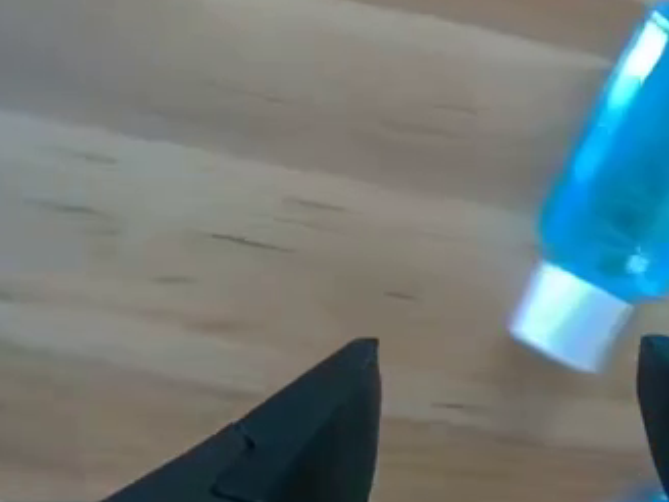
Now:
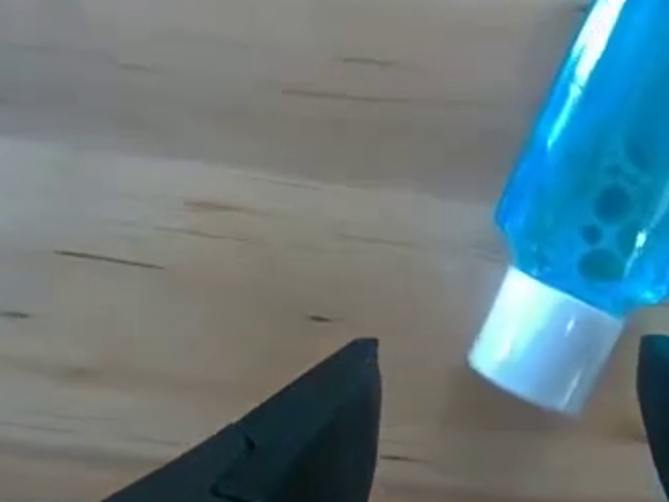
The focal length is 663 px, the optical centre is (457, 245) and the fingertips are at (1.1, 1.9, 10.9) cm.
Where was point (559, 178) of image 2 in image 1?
[587, 200]
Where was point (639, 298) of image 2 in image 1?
[647, 292]
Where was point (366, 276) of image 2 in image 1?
[436, 264]
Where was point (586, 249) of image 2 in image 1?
[606, 253]
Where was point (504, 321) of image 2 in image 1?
[541, 303]
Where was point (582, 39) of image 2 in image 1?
[606, 97]
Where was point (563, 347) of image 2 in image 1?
[588, 324]
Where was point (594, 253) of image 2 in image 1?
[613, 256]
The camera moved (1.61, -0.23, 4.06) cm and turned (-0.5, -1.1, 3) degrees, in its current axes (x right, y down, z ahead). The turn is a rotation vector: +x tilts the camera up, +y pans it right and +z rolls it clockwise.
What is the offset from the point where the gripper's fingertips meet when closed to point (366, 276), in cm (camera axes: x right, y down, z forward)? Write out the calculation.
Same point in image 1: (436, 264)
Lens distortion: small
Corrected for the turn = (436, 264) rotated by (0.5, 1.1, -3) degrees = (450, 259)
Parallax in x = 450 − 366 = 84 px
Pixels from centre = 450 − 457 = -7 px
Depth = (focal length × move right − pixels from centre × move ahead) / parallax = (663 × 1.61 − (-7) × 4.06) / 84 = (1067.43 − (-28.42)) / 84 = 1095.85 / 84 = 13.0 cm
Right of the camera = (x − centre x) × depth / focal length = (366 − 457) × 13.0 / 663 = -1.8 cm
Down from the camera = (y − centre y) × depth / focal length = (276 − 245) × 13.0 / 663 = 0.6 cm
From the fingertips = (right, down, depth) − fingertips = (-1.8, 0.6, 13.0) − (1.1, 1.9, 10.9) = (-2.9, -1.3, 2.1) cm
Between the fingers? no
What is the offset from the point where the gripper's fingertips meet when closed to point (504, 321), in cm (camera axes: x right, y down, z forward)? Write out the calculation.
Same point in image 1: (541, 303)
Lens distortion: small
Corrected for the turn = (541, 303) rotated by (0.5, 1.1, -3) degrees = (557, 293)
Parallax in x = 557 − 504 = 53 px
Pixels from centre = 557 − 457 = 100 px
Depth = (focal length × move right − pixels from centre × move ahead) / parallax = (663 × 1.61 − 100 × 4.06) / 53 = (1067.43 − 406) / 53 = 661.43 / 53 = 12.5 cm
Right of the camera = (x − centre x) × depth / focal length = (504 − 457) × 12.5 / 663 = 0.9 cm
Down from the camera = (y − centre y) × depth / focal length = (321 − 245) × 12.5 / 663 = 1.4 cm
From the fingertips = (right, down, depth) − fingertips = (0.9, 1.4, 12.5) − (1.1, 1.9, 10.9) = (-0.2, -0.5, 1.6) cm
Between the fingers? no
